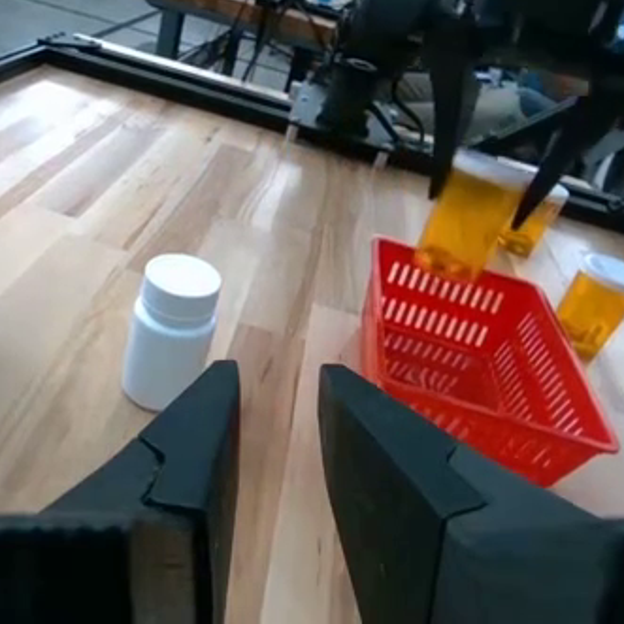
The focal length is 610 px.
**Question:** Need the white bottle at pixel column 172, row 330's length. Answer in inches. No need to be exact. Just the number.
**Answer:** 3

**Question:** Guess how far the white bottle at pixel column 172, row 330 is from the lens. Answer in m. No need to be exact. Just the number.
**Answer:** 0.27

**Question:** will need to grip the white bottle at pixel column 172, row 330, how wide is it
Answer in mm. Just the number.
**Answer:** 38

